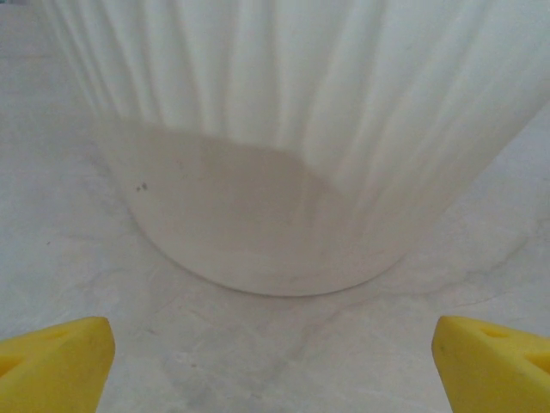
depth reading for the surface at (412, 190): 123 millimetres
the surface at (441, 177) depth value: 122 millimetres
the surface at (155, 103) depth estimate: 99 millimetres
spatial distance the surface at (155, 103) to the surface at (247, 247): 74 millimetres
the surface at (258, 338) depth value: 170 millimetres
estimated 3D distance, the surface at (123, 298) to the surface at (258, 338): 74 millimetres
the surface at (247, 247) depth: 149 millimetres
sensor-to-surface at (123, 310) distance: 172 millimetres
